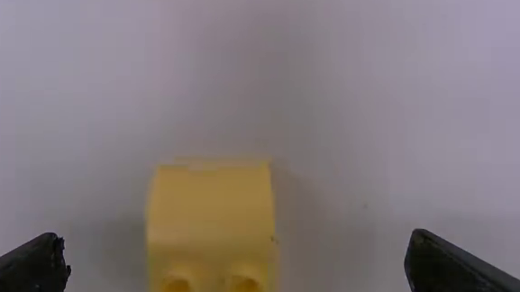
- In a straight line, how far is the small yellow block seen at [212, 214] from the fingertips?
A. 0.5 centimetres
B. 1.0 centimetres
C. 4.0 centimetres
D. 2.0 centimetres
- D
